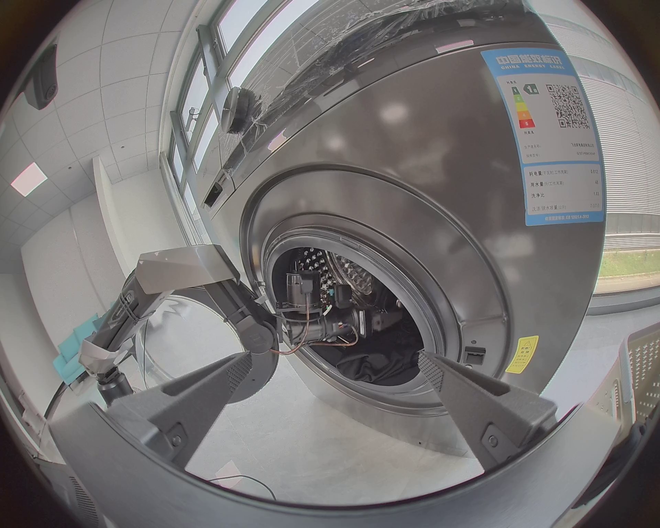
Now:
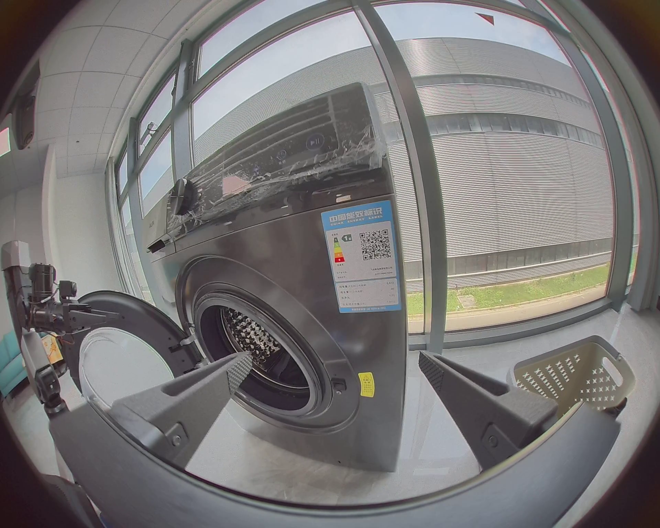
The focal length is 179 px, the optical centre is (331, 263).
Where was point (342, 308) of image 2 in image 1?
[530, 216]
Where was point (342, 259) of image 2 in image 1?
[531, 122]
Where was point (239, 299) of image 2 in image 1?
[328, 233]
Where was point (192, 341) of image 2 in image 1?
[263, 302]
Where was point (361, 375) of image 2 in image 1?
[522, 341]
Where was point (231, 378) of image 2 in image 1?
on the gripper
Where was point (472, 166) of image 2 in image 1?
out of view
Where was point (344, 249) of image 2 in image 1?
[531, 106]
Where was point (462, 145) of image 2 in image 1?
out of view
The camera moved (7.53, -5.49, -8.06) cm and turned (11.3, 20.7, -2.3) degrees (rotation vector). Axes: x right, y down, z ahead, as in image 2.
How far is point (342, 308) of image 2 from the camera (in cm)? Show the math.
In image 1: (530, 216)
Lens distortion: too large to triangulate
Estimated depth ≈ 19.2 cm
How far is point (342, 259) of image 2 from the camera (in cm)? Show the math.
In image 1: (531, 122)
Lens distortion: too large to triangulate
Estimated depth ≈ 17.6 cm
